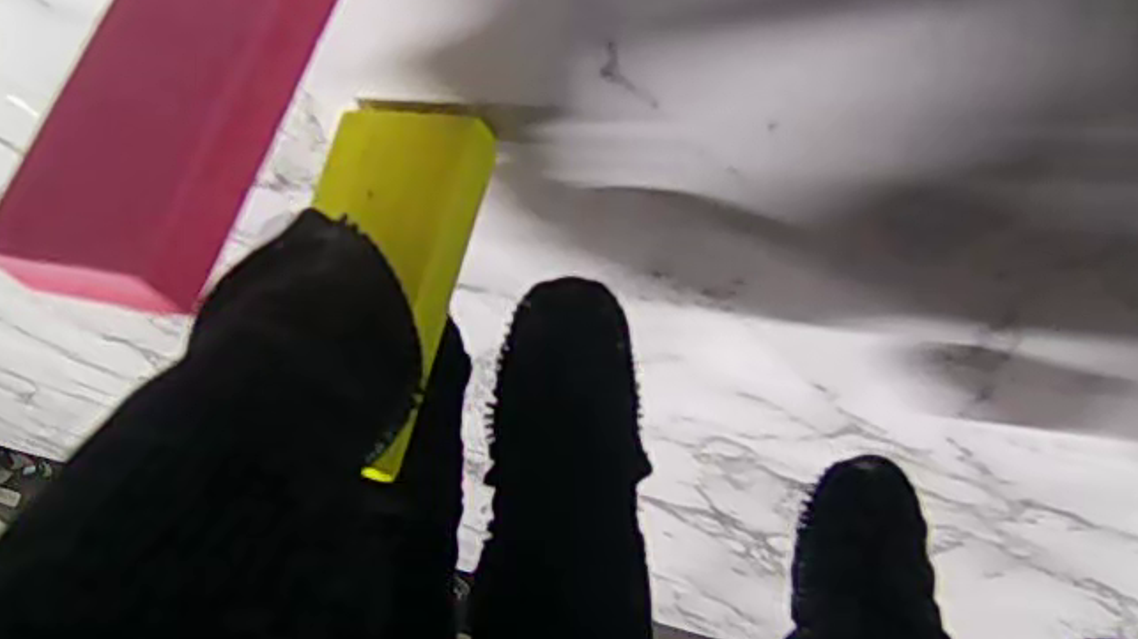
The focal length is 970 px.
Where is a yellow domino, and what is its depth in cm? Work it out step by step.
Pixel: (411, 153)
Endpoints: (314, 204), (465, 251)
Span in pixels = √((465 - 314)² + (251 - 204)²) = 158 px
True span ≈ 1.8 cm
Depth = focal length · true span / span in pixels = 970 · 1.8 / 158 = 11.1 cm
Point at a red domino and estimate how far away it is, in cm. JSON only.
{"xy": [128, 188], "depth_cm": 7.5}
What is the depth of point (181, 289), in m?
0.074
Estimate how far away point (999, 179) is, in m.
0.097
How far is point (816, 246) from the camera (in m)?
0.120
